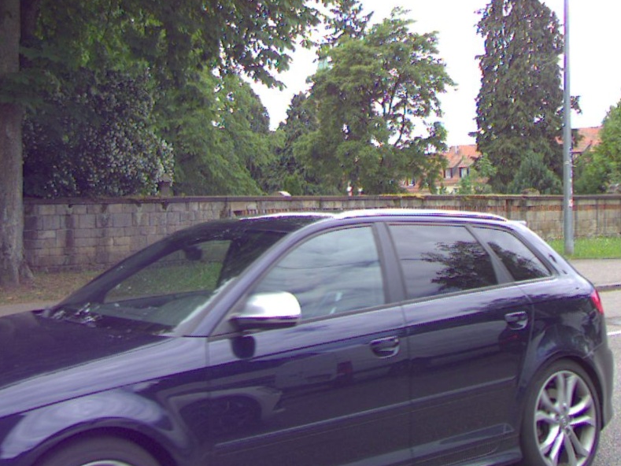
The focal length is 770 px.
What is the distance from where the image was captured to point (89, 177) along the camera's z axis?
1479cm

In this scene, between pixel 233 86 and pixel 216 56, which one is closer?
pixel 216 56

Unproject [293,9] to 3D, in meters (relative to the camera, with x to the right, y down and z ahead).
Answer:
(-0.30, -3.63, 12.94)

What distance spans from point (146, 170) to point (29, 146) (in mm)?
2516

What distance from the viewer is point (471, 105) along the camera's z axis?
191 feet

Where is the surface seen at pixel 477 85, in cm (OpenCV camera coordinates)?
(1207, -1045, 5792)

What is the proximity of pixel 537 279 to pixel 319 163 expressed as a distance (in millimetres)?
54042

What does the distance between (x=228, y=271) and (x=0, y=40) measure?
8.88m

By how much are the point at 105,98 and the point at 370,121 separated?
39.6 metres

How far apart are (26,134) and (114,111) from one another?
6.00ft

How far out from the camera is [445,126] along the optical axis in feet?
203

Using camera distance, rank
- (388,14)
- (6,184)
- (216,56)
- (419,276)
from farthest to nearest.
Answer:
(388,14), (216,56), (6,184), (419,276)

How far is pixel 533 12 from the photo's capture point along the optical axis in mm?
57373

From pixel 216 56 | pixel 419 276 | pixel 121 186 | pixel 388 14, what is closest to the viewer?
pixel 419 276

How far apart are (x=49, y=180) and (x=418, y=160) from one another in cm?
4706

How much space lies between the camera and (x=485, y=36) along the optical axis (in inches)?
2248

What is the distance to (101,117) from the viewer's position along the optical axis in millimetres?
14782

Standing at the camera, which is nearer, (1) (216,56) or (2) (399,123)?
(1) (216,56)

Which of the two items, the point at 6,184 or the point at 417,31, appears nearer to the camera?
the point at 6,184

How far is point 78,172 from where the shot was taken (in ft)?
50.7

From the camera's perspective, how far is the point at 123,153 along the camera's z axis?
594 inches

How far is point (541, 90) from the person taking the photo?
59965 mm

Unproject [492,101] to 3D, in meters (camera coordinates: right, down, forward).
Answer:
(12.80, -9.11, 56.64)
